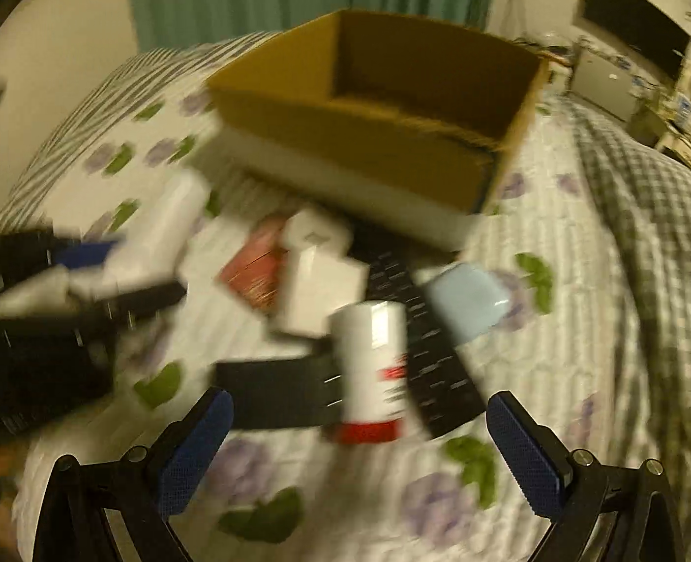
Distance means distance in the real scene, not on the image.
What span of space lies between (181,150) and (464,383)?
1.157 feet

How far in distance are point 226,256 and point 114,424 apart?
152mm

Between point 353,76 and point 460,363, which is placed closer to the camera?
point 460,363

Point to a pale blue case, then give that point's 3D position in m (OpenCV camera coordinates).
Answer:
(468, 299), at (0.078, 0.011, 0.182)

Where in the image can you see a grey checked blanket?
(667,248)

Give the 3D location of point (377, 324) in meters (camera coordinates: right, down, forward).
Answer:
(0.017, 0.023, 0.159)

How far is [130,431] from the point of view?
0.145 meters

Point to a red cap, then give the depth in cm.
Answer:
[371,432], 14.3 cm

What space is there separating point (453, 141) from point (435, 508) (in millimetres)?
189

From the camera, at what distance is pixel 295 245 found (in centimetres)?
19.4

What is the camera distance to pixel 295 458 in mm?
149

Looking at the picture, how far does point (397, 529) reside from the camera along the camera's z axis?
12.3 centimetres

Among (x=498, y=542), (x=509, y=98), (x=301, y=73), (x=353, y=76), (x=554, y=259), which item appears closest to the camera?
(x=498, y=542)

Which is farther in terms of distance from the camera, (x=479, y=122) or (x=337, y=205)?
(x=479, y=122)

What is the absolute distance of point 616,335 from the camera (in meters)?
0.144

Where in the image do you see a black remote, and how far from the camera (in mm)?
(426, 346), 169 mm

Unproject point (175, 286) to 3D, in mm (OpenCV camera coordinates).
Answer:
(-85, 2, 135)

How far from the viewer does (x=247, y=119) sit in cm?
18.4

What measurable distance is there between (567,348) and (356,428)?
145 mm

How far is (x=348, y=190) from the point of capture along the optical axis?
193mm

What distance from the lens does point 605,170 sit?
0.695 feet

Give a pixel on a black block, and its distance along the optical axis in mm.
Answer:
[279, 393], 144 mm
